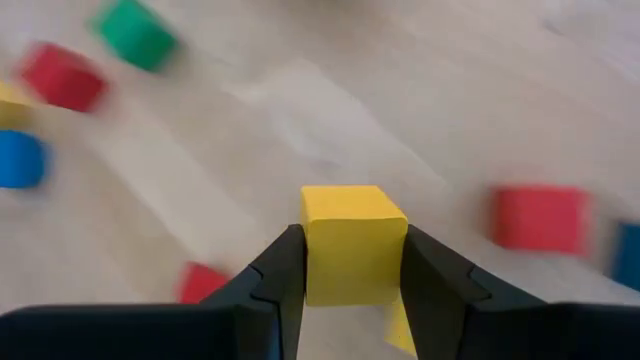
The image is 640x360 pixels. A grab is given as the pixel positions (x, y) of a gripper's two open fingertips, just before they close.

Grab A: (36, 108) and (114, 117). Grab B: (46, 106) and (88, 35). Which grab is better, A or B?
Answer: B

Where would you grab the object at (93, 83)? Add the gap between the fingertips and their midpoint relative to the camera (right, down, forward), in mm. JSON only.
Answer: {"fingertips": [[74, 47], [77, 122]], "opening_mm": 52, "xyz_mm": [-169, -67, 221]}

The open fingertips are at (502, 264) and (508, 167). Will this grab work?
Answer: Yes

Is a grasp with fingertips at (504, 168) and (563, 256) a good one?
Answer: Yes

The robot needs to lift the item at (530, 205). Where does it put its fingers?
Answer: [[472, 215], [586, 219]]

